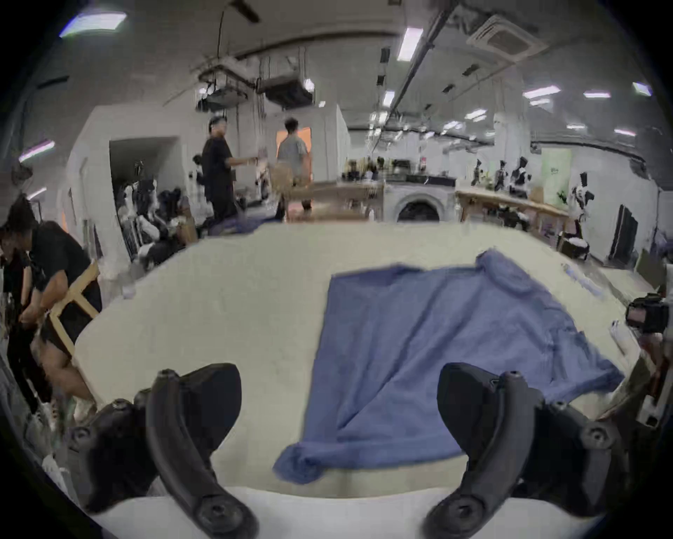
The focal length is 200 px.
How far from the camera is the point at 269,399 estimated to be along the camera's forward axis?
0.767 ft

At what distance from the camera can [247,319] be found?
387mm

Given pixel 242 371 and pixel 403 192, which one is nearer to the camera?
pixel 242 371

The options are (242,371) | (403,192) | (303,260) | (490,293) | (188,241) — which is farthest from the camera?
(188,241)

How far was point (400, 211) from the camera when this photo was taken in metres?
1.445

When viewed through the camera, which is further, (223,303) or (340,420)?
(223,303)

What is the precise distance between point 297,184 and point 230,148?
15.925 ft

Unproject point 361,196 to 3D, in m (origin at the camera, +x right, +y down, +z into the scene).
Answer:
(0.198, -0.601, 1.548)

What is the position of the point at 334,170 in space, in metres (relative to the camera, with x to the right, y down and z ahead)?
(-0.060, -3.120, 5.735)

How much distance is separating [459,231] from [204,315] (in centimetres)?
111.0

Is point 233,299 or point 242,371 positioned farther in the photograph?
point 233,299

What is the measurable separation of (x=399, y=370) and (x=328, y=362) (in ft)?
0.362

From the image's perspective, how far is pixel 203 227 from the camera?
3.026 metres

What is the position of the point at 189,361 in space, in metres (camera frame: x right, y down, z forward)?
(-0.268, 0.167, 0.274)

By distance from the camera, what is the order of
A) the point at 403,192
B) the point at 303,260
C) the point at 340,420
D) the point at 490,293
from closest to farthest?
the point at 340,420 < the point at 490,293 < the point at 303,260 < the point at 403,192

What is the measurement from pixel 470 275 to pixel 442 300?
167 millimetres

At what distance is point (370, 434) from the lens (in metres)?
0.181

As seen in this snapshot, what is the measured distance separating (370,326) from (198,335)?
348 millimetres

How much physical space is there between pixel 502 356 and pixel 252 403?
0.412 m

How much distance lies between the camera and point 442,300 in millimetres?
399

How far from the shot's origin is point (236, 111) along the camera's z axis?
13.860 feet

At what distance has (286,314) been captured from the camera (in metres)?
0.401

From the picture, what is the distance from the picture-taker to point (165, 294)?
1.516ft
